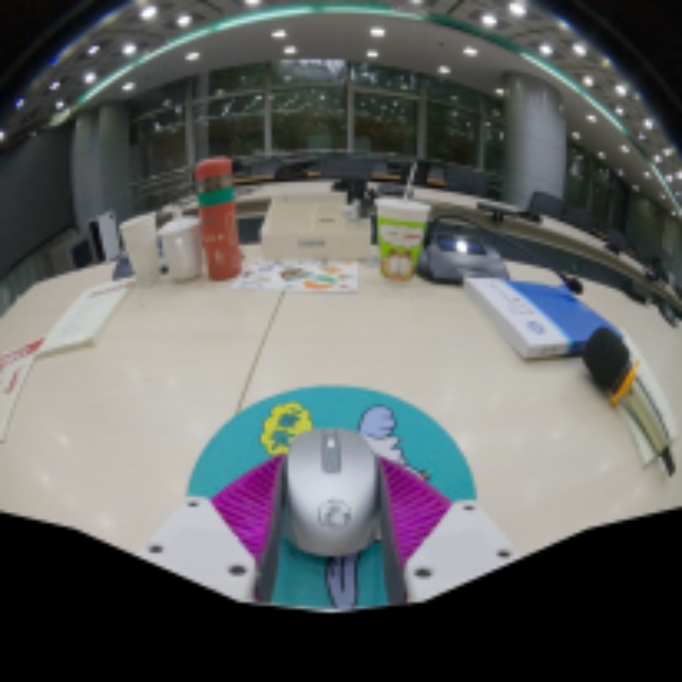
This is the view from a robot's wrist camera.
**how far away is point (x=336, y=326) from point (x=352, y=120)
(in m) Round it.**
5.2 m.

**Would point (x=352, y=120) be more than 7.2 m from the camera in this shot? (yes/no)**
No.

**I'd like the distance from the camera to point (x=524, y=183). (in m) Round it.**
2.8 m.

